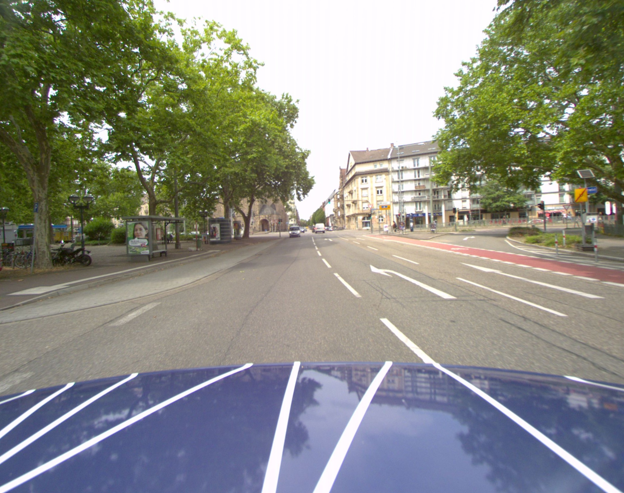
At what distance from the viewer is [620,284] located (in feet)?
24.0

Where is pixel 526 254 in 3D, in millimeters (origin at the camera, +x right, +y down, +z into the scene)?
(10022, 314, 13365)

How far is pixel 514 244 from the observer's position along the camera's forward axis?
712 inches

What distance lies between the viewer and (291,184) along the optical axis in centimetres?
4157

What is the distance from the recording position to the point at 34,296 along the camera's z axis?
23.0 ft

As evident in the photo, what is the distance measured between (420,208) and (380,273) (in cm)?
6637

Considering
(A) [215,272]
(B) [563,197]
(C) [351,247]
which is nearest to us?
(A) [215,272]

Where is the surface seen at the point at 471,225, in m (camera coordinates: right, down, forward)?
(26.40, -3.55, 46.67)

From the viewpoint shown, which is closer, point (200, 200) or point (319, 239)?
point (319, 239)

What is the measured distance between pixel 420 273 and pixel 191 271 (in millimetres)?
9371

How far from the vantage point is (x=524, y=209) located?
212 ft

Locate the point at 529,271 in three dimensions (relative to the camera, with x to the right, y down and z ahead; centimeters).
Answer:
(690, 76, 912)

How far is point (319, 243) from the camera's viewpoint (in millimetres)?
24317

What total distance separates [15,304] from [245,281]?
18.7 ft

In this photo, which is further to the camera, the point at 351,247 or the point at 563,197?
the point at 563,197

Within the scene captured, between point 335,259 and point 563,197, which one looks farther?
point 563,197

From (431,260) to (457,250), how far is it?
15.9 feet

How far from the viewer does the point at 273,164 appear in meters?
21.5

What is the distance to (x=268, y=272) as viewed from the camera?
10.4m

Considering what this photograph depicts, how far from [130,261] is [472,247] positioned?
20.8 metres

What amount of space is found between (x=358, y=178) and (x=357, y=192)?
3.59 meters

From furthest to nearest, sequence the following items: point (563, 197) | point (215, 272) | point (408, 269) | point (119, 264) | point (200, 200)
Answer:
1. point (563, 197)
2. point (200, 200)
3. point (119, 264)
4. point (215, 272)
5. point (408, 269)

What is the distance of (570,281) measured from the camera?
307 inches
